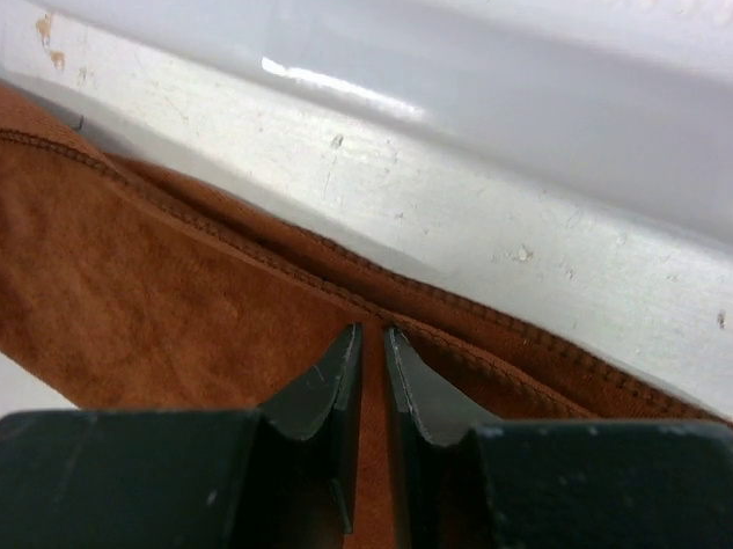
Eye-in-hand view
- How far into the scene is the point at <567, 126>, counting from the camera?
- 136mm or so.
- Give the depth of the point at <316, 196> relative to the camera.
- The depth is 168mm.
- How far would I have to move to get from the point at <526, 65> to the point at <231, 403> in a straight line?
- It comes to 167mm.
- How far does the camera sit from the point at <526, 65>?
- 137mm or so.
